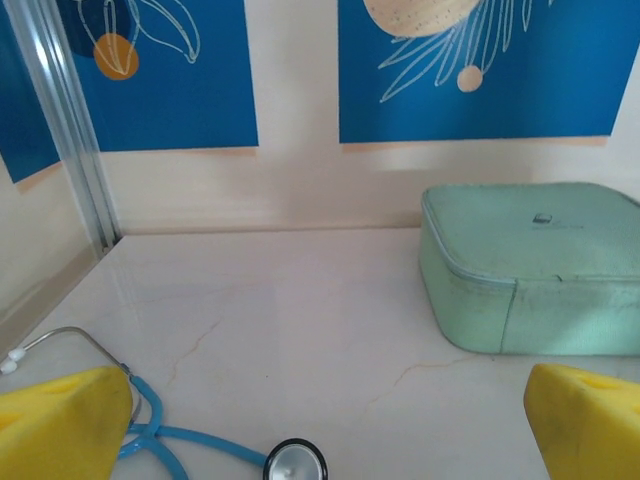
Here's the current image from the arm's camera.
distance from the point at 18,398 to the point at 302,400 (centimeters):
29
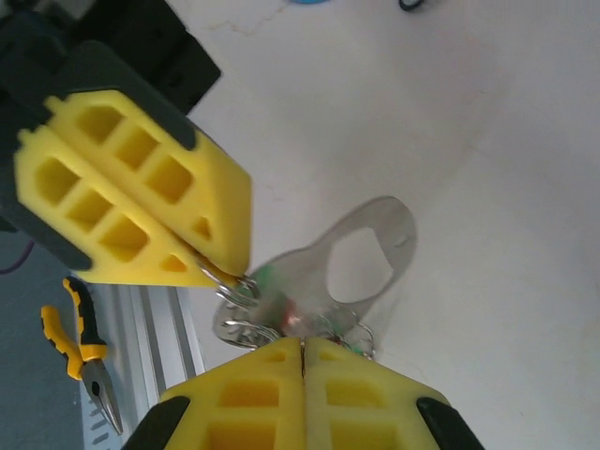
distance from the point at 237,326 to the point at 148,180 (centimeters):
5
